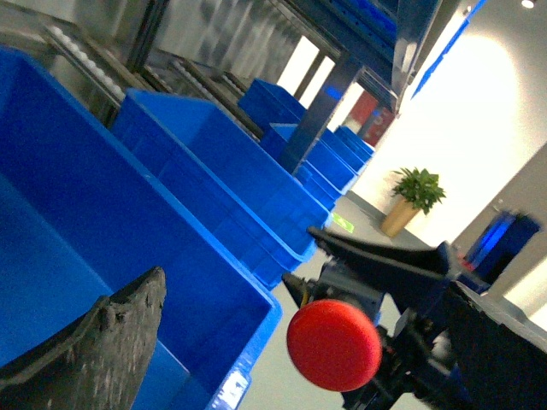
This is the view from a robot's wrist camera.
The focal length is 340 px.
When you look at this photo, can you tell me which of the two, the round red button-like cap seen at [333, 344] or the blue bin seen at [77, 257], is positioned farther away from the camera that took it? the blue bin
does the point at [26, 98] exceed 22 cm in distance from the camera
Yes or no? yes
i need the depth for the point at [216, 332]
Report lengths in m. 0.434 m
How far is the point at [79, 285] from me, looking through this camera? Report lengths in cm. 44.2 cm
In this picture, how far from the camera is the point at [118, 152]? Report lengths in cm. 41.7 cm
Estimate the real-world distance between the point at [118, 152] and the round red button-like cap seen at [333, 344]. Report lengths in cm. 35.8 cm
